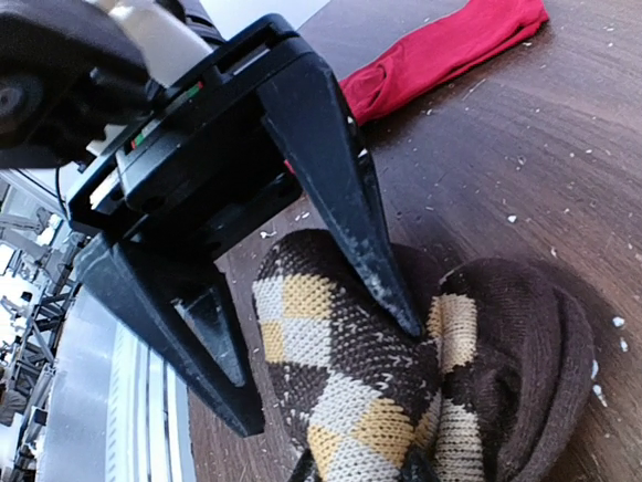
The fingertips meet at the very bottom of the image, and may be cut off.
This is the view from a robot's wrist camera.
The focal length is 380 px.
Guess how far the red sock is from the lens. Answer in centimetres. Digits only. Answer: 20.3
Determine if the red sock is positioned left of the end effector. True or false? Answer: false
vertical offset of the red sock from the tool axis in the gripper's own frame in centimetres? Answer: up 12.5
